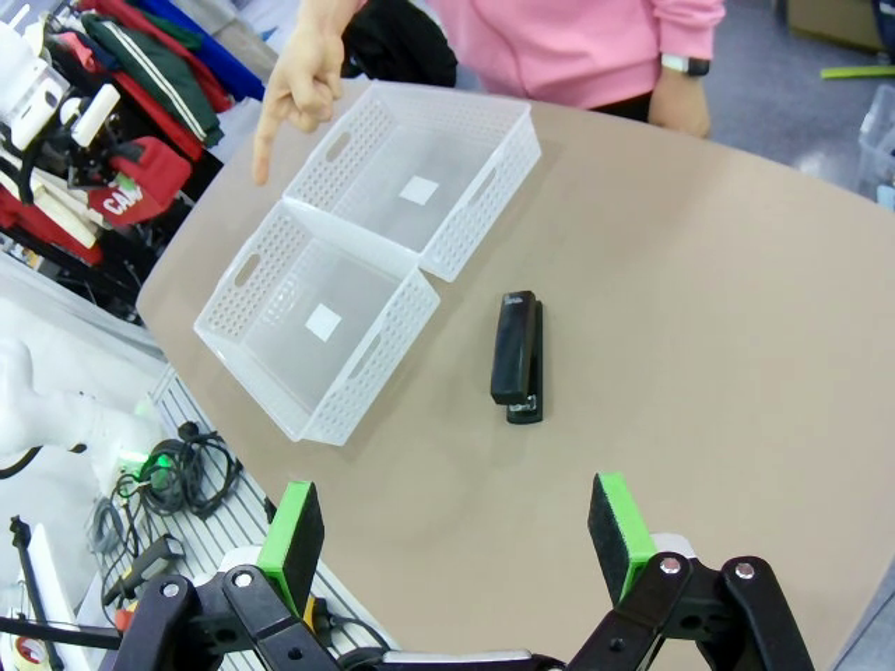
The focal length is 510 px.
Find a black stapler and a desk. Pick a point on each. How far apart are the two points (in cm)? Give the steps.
Black stapler: at (516, 355), depth ≈ 42.1 cm
Desk: at (727, 350), depth ≈ 38.8 cm
Gap in the image plane ≈ 18.1 cm
Depth gap = 42.1 − 38.8 = 3.3 cm
Straight-line distance = √(gap in the image plane² + depth gap²) = √(18.1² + 3.3²) = 18.4 cm
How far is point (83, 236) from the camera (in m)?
1.539
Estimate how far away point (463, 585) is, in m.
0.413
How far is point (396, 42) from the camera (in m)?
1.793
